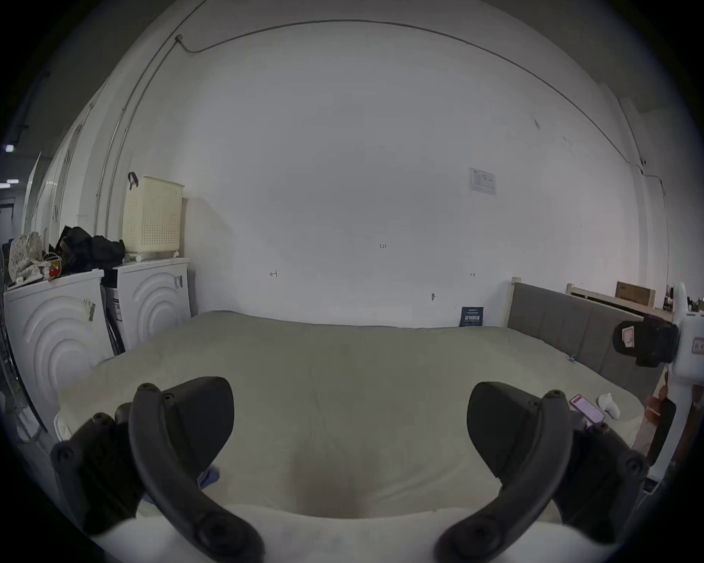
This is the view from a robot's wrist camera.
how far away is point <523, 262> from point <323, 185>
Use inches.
58.7

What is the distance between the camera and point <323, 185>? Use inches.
45.1

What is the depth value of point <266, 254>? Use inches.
47.3

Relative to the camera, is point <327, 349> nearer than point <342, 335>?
Yes.

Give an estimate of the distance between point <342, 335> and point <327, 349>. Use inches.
7.0

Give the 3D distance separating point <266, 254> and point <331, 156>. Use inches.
27.9

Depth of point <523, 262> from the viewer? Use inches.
48.0

